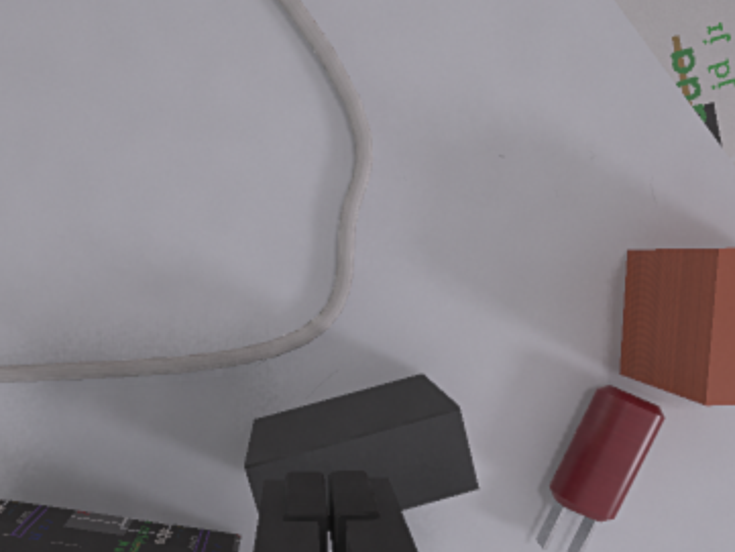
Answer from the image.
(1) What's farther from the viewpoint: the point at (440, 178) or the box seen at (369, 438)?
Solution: point at (440, 178)
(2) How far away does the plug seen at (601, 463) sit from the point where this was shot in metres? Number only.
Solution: 0.195
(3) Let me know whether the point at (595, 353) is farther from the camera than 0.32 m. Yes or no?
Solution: no
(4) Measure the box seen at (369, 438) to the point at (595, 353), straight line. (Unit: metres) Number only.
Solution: 0.099
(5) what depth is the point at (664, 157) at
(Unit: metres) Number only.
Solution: 0.213
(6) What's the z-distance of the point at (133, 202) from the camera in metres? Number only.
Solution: 0.189
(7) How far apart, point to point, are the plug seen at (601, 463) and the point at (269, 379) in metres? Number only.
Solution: 0.114
